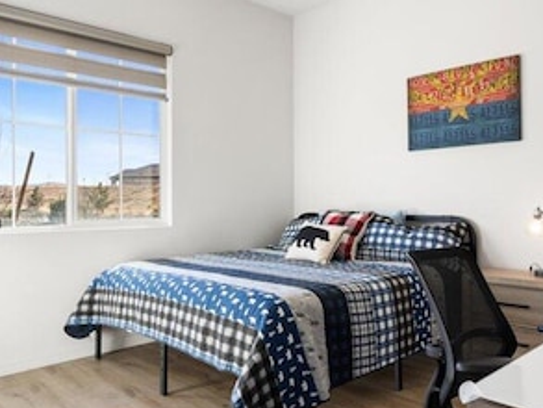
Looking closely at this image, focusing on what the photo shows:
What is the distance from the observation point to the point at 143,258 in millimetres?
3899

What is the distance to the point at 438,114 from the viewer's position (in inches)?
147

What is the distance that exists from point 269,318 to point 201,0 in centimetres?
301

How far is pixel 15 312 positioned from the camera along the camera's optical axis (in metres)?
3.33

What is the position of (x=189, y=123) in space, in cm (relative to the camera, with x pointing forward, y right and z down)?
(416, -64, -65)

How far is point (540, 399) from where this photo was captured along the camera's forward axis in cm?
92

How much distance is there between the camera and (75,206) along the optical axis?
3.68m

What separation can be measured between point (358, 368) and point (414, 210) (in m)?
1.72

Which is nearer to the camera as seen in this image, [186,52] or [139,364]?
[139,364]

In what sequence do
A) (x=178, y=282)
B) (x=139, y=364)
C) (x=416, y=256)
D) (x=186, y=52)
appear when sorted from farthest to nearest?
(x=186, y=52) → (x=139, y=364) → (x=178, y=282) → (x=416, y=256)

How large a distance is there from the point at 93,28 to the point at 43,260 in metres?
1.61

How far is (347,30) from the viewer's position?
442cm

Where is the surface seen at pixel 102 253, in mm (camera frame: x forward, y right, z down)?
(3711, -1183, 350)

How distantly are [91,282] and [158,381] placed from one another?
35.0 inches

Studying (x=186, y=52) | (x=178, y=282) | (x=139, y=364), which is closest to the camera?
(x=178, y=282)

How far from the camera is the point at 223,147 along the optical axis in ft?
14.4

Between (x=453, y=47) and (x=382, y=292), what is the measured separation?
2.04 meters

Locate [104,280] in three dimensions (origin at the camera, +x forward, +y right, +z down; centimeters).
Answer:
(342, -108, 51)

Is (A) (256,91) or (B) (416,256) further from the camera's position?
(A) (256,91)

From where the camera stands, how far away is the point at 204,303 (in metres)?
2.58

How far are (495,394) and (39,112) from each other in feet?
11.1

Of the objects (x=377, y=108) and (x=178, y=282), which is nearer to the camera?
(x=178, y=282)

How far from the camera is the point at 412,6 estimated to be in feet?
12.9
